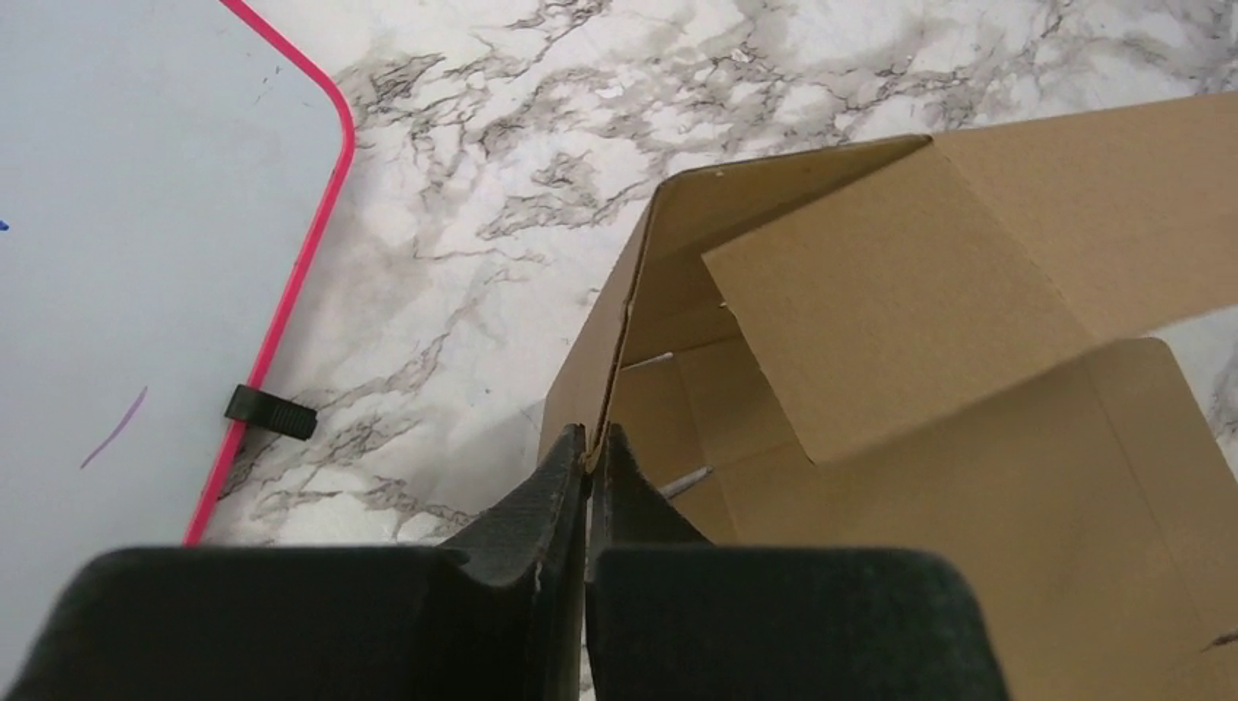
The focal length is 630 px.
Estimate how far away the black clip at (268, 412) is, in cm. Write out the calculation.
Real size ≈ 3.4 cm
Endpoints: (230, 400), (316, 429)
Apparent size = √((316 - 230)² + (429 - 400)²) = 91 px
Depth = focal length × real size / apparent size = 630 × 3.4 / 91 = 23.5 cm
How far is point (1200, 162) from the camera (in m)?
0.169
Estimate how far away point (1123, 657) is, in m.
0.333
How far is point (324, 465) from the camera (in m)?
0.267
